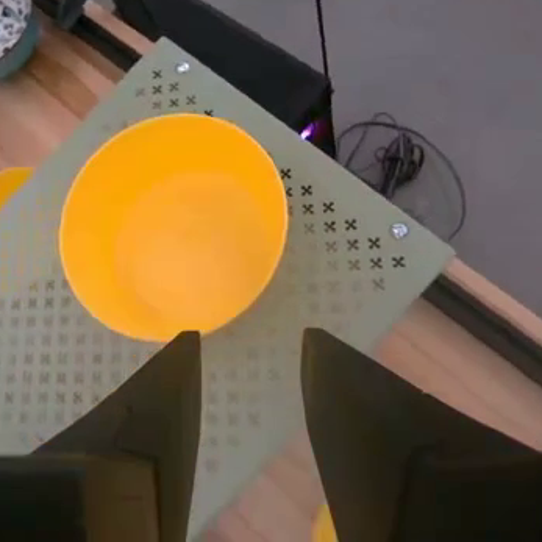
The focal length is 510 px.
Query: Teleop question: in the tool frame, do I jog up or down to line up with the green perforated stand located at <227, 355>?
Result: Down.
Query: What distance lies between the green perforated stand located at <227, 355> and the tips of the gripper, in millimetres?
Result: About 172 millimetres.
